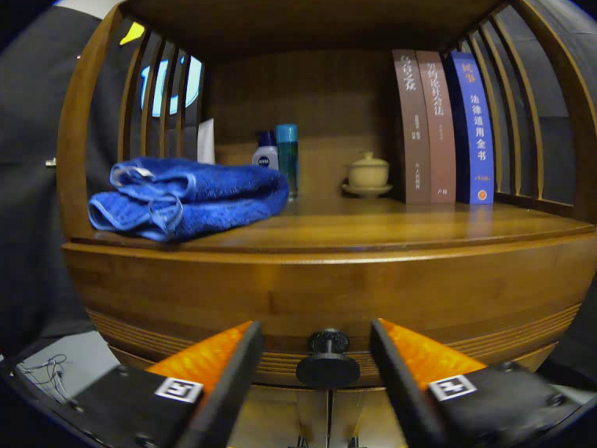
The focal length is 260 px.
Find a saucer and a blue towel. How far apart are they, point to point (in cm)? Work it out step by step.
Saucer: pixel (369, 192), depth ≈ 39.5 cm
Blue towel: pixel (202, 208), depth ≈ 18.6 cm
Difference across the image ≈ 17.6 cm
Depth difference = 39.5 - 18.6 = 20.9 cm
Total distance = sqrt(difference across the image^2 + depth difference^2) = sqrt(17.6^2 + 20.9^2) = 27.3 cm
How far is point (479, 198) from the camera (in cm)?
30.4
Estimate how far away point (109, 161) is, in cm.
76.4
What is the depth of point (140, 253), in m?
0.15
